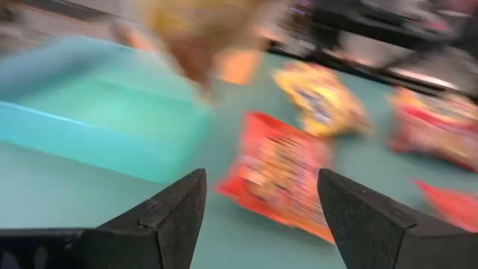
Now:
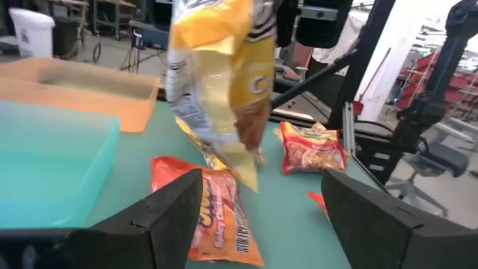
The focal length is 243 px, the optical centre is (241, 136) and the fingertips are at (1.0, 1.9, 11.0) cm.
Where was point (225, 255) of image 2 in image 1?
[299, 221]
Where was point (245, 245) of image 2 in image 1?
[320, 217]
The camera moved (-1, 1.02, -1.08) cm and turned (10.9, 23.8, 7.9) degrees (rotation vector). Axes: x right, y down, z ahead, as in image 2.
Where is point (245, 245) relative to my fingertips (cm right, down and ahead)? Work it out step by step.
Match in image 1: (320, 217)
Lens distortion: small
Without the rotation = (320, 217) rotated by (-10.9, -23.8, -7.9) degrees = (232, 261)
Parallax in y = 261 − 245 = 16 px
Pixels from centre = 261 − 136 = 125 px
Depth = (focal length × move down − pixels from centre × move ahead) / parallax = (243 × 1.02 − 125 × (-1.08)) / 16 = (247.86 − (-135)) / 16 = 382.86 / 16 = 23.9 cm
Right of the camera = (x − centre x) × depth / focal length = (245 − 241) × 23.9 / 243 = 0.4 cm
Down from the camera = (y − centre y) × depth / focal length = (245 − 136) × 23.9 / 243 = 10.7 cm
From the fingertips = (right, down, depth) − fingertips = (0.4, 10.7, 23.9) − (1.0, 1.9, 11.0) = (-0.6, 8.8, 12.9) cm
If I closed now, would that point be between the fingertips? no
